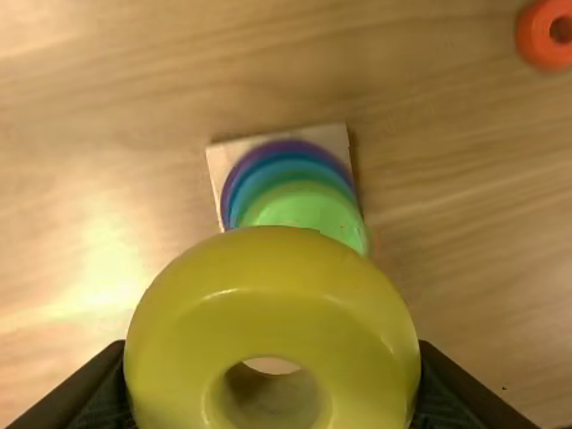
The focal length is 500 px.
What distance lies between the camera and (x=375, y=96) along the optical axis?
0.309 metres

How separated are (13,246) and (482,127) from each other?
1.016 feet

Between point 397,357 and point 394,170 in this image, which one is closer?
point 397,357

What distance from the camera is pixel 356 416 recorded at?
0.077 m

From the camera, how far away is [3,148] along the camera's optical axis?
0.297 metres

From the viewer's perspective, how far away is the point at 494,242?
1.099 ft

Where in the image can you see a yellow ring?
(266,270)

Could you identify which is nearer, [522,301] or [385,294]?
[385,294]

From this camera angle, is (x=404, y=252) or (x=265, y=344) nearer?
(x=265, y=344)

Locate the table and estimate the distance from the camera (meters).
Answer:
(8,219), 0.306 meters

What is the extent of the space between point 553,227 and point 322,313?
1.038ft

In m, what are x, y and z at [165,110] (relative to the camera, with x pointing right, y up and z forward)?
(-0.074, 0.064, 0.300)

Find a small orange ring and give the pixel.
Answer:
(534,41)

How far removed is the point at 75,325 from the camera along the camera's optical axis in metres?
0.323

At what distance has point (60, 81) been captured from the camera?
0.292m

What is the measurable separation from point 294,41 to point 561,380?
299 mm

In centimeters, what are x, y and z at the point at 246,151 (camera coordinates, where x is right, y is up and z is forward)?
(-2.3, 3.7, 28.8)

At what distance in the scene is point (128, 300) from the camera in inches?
12.69

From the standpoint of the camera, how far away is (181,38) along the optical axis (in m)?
0.293

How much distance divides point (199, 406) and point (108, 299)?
267mm
